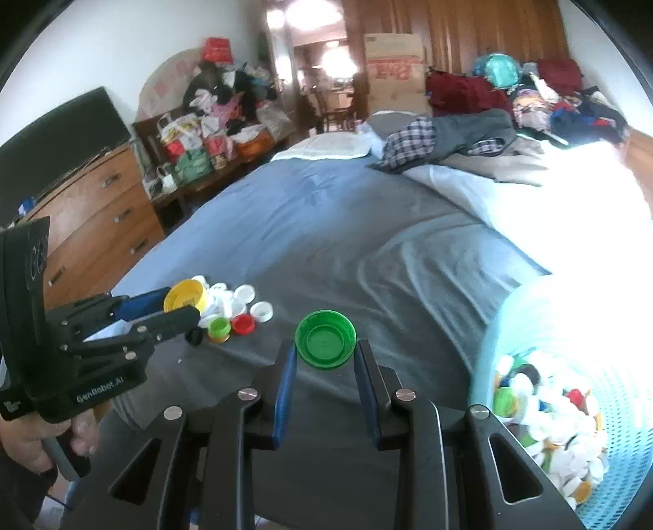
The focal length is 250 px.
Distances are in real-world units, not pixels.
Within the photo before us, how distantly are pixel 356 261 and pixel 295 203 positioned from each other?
28.0 cm

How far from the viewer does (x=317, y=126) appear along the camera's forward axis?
9.897 feet

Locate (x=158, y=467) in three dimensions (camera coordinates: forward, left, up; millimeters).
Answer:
(41, 42, -48)

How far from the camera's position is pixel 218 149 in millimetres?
1343

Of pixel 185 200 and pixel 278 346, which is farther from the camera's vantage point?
pixel 185 200

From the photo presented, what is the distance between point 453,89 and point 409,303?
156.1 centimetres

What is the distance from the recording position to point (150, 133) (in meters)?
1.089

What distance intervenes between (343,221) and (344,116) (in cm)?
398.1

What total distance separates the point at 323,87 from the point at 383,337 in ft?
14.547

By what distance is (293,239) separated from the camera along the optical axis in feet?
1.632

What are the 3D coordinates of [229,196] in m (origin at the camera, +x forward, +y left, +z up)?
(0.704, 0.279, 0.262)

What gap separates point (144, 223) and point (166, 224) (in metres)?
0.198

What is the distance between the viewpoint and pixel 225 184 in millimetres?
1359

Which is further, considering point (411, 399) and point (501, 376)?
point (501, 376)

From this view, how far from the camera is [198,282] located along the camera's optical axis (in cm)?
19.1

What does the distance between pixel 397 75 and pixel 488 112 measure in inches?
31.01

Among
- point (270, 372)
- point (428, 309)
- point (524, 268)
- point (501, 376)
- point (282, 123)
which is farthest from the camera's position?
point (282, 123)

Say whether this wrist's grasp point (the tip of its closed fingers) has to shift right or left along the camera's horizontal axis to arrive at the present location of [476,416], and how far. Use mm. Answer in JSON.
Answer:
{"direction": "right", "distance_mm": 48}

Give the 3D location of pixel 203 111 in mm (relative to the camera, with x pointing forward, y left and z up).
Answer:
(1231, 770, 1114)

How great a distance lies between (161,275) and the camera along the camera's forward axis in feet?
1.494

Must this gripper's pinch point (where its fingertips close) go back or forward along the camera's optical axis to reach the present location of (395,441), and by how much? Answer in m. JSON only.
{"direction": "back", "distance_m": 0.066}

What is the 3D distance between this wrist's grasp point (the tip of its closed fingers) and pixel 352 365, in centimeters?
16.5

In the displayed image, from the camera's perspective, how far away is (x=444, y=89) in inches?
42.02

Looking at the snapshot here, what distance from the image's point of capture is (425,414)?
64mm

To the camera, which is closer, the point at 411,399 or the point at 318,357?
the point at 411,399

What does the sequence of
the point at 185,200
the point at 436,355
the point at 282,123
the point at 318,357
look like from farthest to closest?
1. the point at 282,123
2. the point at 185,200
3. the point at 436,355
4. the point at 318,357

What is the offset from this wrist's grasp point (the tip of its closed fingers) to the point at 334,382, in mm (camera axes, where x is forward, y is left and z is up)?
(135, -14, -75)
